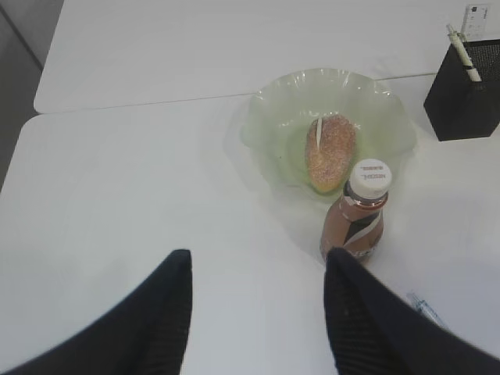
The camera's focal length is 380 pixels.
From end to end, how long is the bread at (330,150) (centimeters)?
9.6 centimeters
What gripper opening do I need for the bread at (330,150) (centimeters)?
5.7 centimeters
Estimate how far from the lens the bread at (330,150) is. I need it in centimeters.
46.2 centimeters
